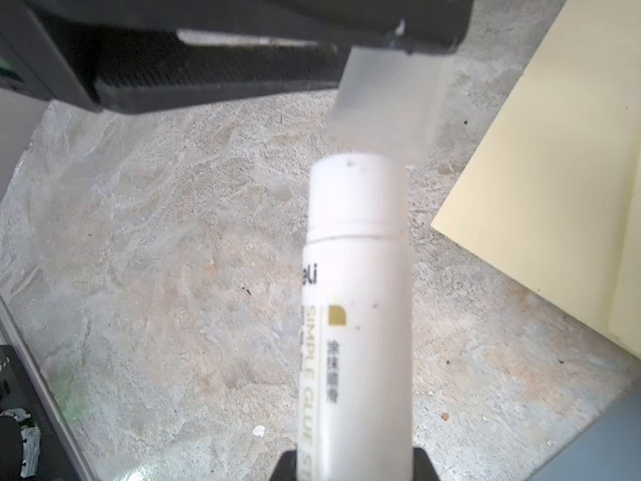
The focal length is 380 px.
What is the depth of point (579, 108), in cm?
18.7
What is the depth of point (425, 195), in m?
0.218
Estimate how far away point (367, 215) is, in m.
0.080
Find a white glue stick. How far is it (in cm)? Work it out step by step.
Pixel: (357, 261)
Edge pixels: (301, 361), (411, 361)
Size in pixels = 411 - 301 = 110 px
Real size ~ 2.2 cm
Depth = focal length * real size / size in pixels = 380 * 2.2 / 110 = 7.6 cm
